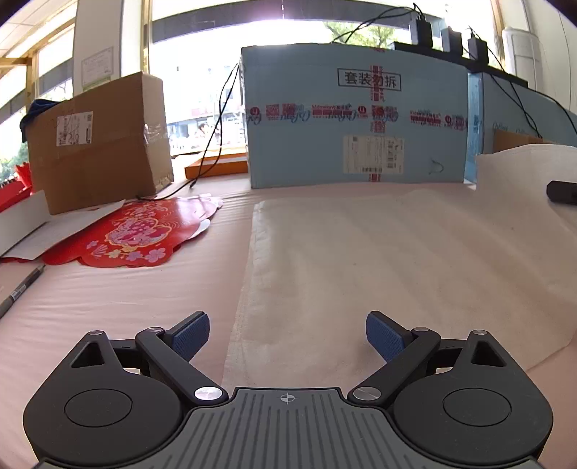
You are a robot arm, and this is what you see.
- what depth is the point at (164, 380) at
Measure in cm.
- approx. 6.6 centimeters
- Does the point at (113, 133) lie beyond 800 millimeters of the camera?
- no
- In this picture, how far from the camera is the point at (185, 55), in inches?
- approx. 103.2 inches
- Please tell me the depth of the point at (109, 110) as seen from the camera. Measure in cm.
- approx. 45.0 centimeters
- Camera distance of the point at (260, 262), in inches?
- approx. 9.9 inches
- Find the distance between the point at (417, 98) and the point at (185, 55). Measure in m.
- approx. 3.293 meters
